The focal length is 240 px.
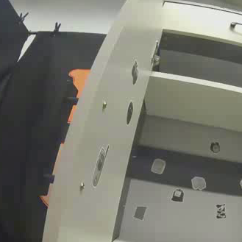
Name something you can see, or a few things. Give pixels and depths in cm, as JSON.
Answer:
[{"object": "white cabinet", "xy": [212, 115], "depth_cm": 65.0}]

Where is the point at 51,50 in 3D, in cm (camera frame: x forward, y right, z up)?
(111.9, -36.5, 40.9)

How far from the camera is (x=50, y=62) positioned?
1089 millimetres

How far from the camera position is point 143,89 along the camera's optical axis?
0.479m

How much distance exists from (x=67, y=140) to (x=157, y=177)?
541mm

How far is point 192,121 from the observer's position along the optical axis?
28.45 inches

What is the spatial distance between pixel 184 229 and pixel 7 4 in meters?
1.272

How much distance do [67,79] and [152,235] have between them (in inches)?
32.01

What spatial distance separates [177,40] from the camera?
0.599 meters

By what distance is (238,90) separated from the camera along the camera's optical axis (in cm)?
49.5

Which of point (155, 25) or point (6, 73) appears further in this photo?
point (6, 73)

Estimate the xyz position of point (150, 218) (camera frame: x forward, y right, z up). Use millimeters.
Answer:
(653, 81, -336)

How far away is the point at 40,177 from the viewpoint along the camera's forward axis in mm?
910

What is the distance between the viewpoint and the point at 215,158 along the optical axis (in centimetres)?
68.4

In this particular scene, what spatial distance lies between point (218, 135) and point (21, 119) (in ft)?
2.647

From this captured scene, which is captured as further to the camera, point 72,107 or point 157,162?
point 72,107

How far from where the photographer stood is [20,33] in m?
1.068

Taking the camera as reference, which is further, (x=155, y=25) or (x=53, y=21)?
(x=53, y=21)
